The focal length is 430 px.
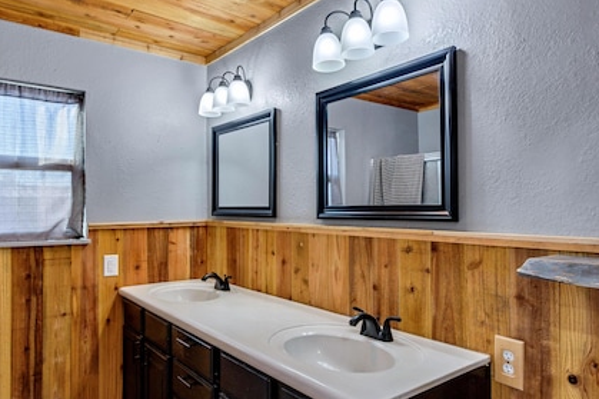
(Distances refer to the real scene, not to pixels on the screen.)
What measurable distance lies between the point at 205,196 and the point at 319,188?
3.84ft

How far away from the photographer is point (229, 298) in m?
2.21

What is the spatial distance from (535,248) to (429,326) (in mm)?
461

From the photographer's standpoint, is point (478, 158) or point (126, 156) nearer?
point (478, 158)

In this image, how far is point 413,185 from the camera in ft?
5.14

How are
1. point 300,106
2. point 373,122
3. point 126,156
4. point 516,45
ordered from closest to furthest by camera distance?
point 516,45 < point 373,122 < point 300,106 < point 126,156

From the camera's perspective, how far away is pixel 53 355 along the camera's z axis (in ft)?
7.46

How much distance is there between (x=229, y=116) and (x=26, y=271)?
4.60 feet

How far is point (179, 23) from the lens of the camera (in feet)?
7.75

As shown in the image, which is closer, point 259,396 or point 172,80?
point 259,396

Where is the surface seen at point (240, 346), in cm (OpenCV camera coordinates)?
(-20, 49, 143)

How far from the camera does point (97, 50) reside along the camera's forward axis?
2.47m

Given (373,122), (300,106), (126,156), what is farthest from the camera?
(126,156)

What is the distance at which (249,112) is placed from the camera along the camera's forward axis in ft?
8.16

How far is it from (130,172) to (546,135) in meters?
2.21

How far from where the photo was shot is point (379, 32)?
1543 mm

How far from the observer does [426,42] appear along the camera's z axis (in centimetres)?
153

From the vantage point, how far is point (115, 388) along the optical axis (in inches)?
97.1

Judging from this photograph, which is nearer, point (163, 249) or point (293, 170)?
point (293, 170)

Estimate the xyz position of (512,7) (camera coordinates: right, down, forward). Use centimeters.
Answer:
(65, -58, 129)

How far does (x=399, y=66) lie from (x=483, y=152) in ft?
1.54

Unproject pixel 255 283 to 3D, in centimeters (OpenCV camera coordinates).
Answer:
(-25, 46, 236)

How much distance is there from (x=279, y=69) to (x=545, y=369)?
176cm
